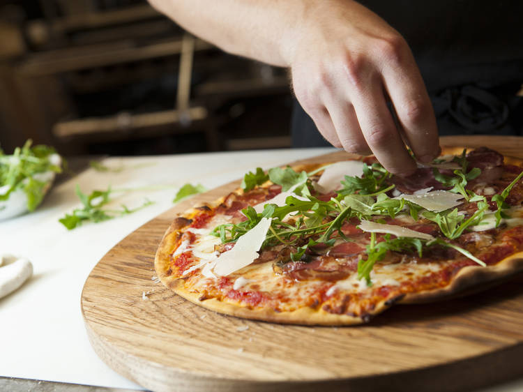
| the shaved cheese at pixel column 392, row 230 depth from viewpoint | 50 cm |
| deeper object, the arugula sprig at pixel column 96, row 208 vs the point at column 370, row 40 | the arugula sprig at pixel column 96, row 208 |
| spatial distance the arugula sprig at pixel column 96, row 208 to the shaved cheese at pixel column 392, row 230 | 35 cm |
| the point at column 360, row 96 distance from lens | 52 cm |
